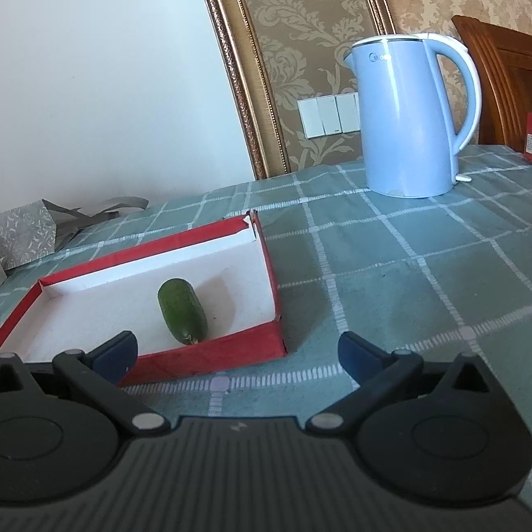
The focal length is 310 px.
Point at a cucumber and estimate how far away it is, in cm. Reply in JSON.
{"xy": [184, 314], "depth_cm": 23.1}
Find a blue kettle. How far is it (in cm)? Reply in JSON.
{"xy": [411, 143], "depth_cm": 34.5}
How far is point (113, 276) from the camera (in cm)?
37.1
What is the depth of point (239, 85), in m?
0.584
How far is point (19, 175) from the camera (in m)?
0.800
